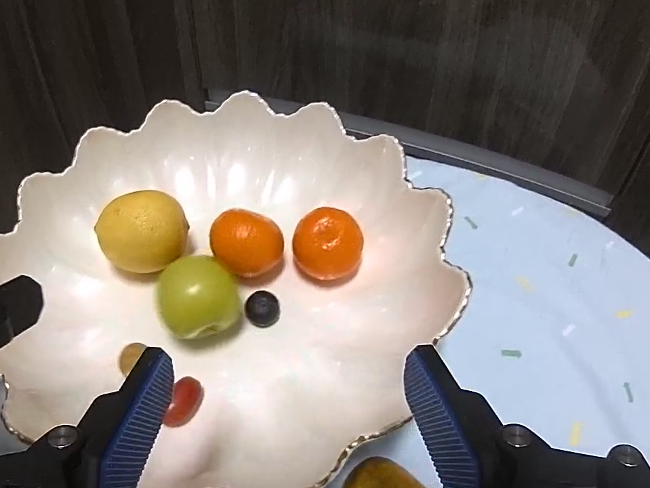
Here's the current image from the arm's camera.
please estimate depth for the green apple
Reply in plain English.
In camera coordinates, the green apple has a depth of 8.6 inches.
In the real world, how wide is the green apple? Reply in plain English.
In reality, the green apple is 1.8 inches wide.
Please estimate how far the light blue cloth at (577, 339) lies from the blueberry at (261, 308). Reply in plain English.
The estimated distance from the blueberry at (261, 308) to the light blue cloth at (577, 339) is 8.6 inches.
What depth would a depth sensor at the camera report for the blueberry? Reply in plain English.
The blueberry lies at roughly 9.6 inches from the camera.
